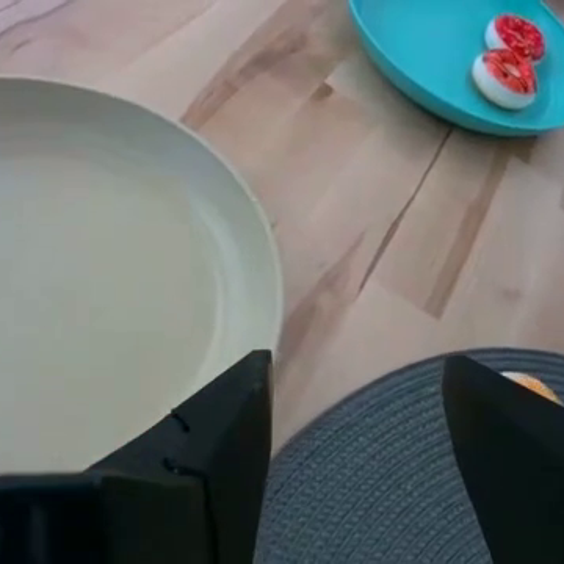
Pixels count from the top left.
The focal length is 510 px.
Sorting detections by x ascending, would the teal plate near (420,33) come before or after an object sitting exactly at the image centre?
after

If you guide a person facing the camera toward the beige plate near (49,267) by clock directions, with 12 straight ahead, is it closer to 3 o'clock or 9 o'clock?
3 o'clock

